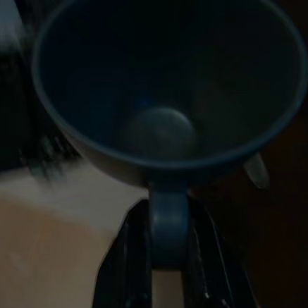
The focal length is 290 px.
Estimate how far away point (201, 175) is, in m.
0.081
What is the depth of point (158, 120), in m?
0.156
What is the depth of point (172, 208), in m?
0.083
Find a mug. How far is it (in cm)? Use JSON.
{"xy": [170, 84], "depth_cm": 15.1}
